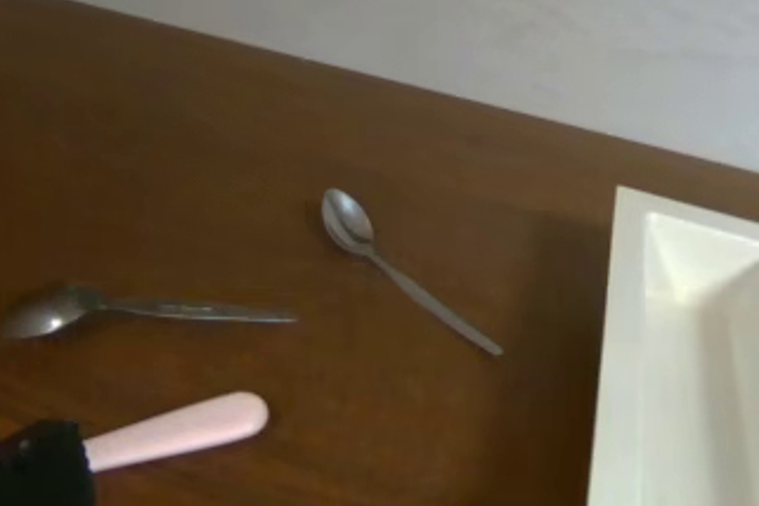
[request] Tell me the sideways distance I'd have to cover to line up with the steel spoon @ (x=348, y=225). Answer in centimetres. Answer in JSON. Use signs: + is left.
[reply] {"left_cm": 6.3}
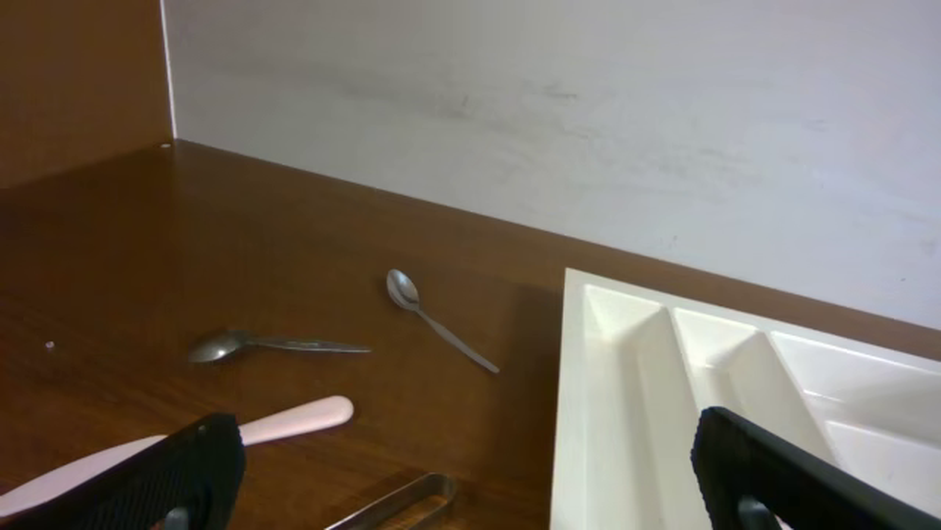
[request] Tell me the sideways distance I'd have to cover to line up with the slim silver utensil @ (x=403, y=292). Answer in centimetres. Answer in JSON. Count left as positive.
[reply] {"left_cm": 6.3}
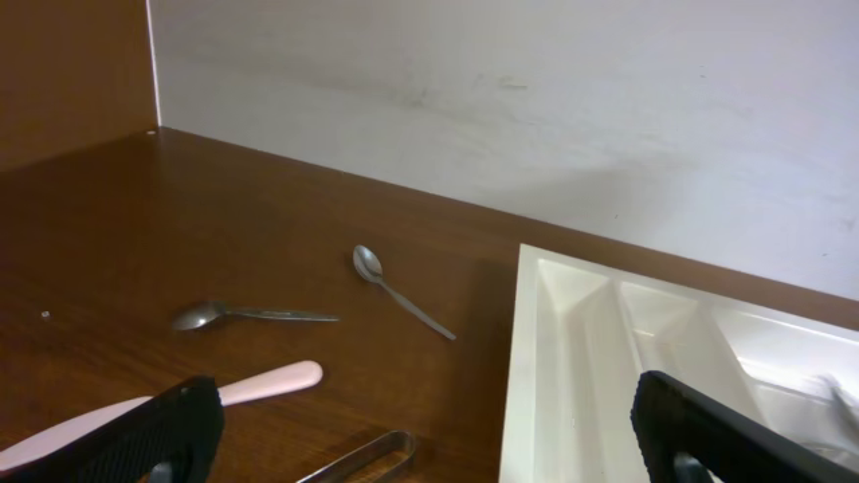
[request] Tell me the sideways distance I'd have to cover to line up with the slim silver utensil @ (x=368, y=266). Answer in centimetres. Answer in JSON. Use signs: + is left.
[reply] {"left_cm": 6.3}
